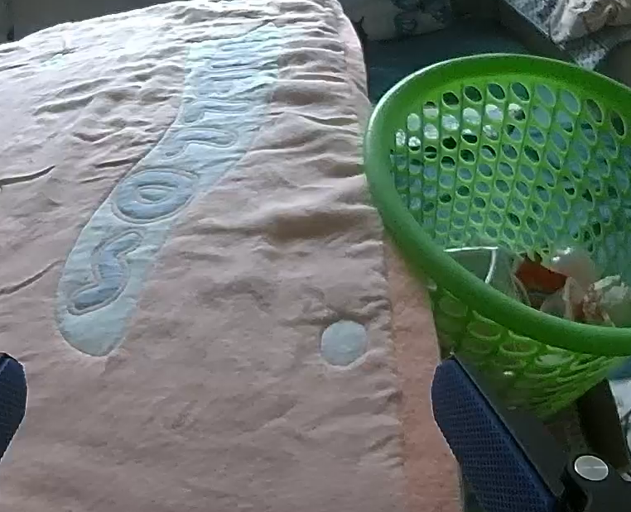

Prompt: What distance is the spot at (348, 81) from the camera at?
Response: It's roughly 40.4 centimeters from the lens.

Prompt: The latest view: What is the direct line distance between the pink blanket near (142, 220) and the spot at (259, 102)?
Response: It comes to 14.6 centimeters.

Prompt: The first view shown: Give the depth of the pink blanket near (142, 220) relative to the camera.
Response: 29.7 centimeters or so.

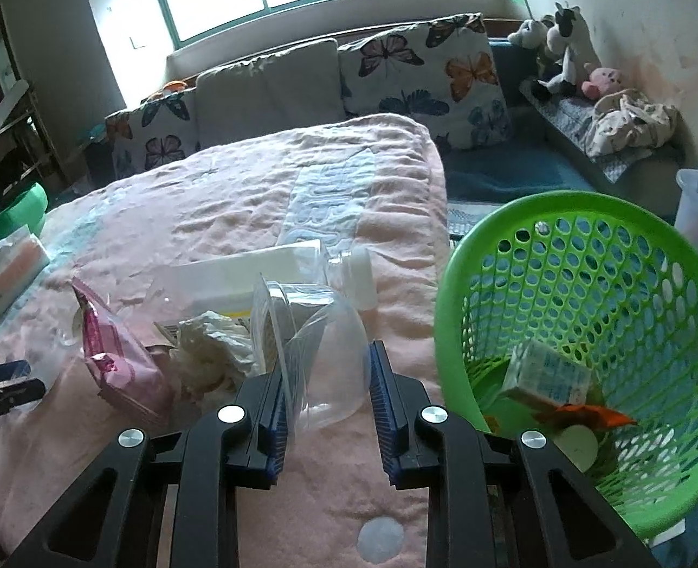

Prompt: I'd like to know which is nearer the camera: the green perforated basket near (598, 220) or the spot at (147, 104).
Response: The green perforated basket near (598, 220), it seems.

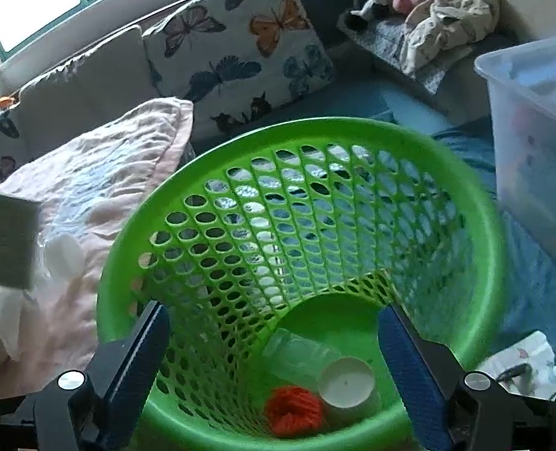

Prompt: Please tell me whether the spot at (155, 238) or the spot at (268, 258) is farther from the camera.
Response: Looks like the spot at (268, 258).

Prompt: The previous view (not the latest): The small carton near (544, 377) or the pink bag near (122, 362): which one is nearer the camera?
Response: That's the pink bag.

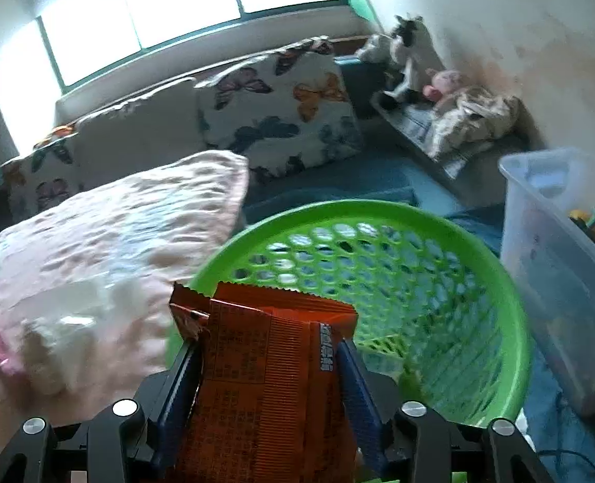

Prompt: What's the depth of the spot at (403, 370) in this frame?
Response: 37.7 centimeters or so.

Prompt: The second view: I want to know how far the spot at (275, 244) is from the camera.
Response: Looks like 29.8 centimeters.

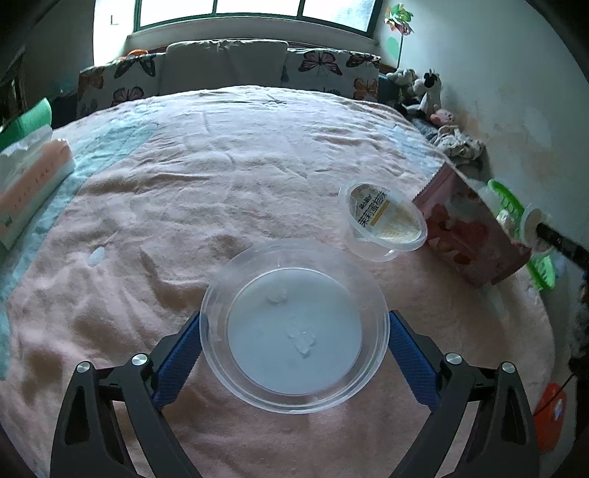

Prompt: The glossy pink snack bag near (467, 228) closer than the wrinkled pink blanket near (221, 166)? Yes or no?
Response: yes

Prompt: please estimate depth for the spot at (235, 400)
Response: About 9.2 centimeters.

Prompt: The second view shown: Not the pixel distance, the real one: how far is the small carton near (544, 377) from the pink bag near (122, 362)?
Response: Best guess: 38.5 centimeters.

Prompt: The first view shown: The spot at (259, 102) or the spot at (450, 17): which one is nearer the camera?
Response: The nearer one is the spot at (259, 102).

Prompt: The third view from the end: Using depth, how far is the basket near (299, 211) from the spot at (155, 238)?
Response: I get 14.9 centimeters.

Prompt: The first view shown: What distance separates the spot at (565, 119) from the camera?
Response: Around 39.4 centimeters.

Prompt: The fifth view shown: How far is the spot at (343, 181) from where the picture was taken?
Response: 21.5 centimeters or so.

